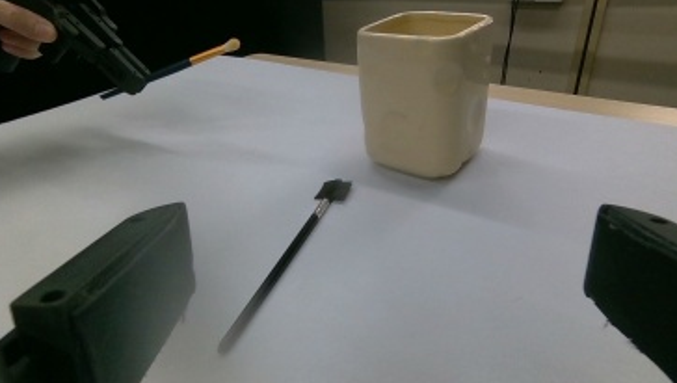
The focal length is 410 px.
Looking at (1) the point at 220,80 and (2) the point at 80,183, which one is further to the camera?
(1) the point at 220,80

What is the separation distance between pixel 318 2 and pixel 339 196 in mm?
1304

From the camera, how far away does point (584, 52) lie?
132.1 cm

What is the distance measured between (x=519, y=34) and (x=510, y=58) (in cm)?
8.9

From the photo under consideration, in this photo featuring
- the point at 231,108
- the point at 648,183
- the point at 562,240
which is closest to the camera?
the point at 562,240

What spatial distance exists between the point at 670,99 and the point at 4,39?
1626 millimetres

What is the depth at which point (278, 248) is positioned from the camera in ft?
0.881

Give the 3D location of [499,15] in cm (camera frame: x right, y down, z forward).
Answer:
(56.8, -61.9, 139.6)

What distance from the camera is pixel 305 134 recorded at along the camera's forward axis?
410mm

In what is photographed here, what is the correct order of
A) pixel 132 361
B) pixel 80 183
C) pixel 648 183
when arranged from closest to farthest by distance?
pixel 132 361
pixel 648 183
pixel 80 183

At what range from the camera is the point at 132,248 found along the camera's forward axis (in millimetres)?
70

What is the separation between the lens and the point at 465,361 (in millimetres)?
186

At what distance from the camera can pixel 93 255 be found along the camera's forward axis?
2.66 inches

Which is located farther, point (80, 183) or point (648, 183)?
point (80, 183)

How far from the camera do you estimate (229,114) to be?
47.9 cm

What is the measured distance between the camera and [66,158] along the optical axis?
0.420 m

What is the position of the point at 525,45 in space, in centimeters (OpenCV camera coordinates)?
(66.3, -51.7, 140.2)

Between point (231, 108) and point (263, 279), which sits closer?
point (263, 279)

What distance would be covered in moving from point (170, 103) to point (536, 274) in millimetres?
479

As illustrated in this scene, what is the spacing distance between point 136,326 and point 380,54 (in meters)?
0.250

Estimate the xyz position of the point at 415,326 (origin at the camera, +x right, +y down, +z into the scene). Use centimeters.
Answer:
(4.0, 6.9, 20.6)

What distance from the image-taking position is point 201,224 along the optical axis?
0.984ft

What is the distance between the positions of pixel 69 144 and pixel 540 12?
1.421 m
